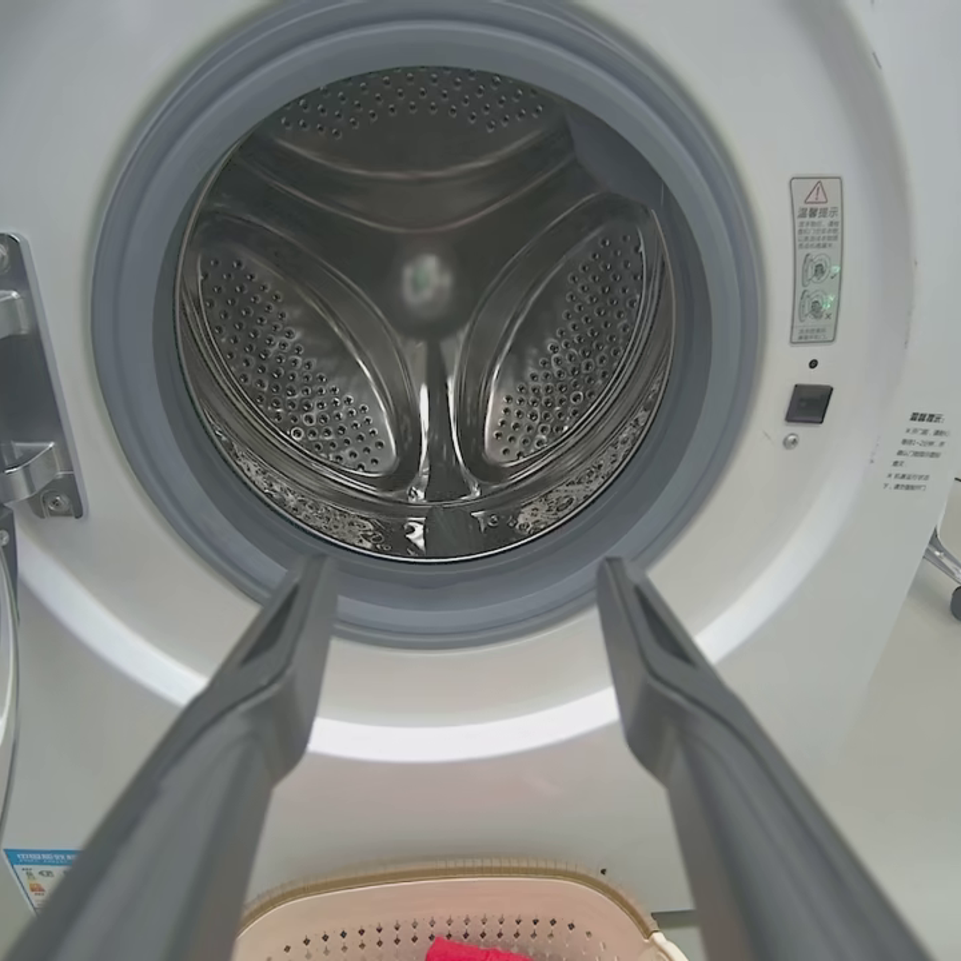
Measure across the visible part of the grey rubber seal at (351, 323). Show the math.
Actual span: about 28.5 cm
Endpoints: (92, 323), (761, 323)
Apparent span = 761 - 92 = 669 px
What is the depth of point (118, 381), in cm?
27.6
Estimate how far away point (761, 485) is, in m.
0.33
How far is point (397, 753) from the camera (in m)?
0.37
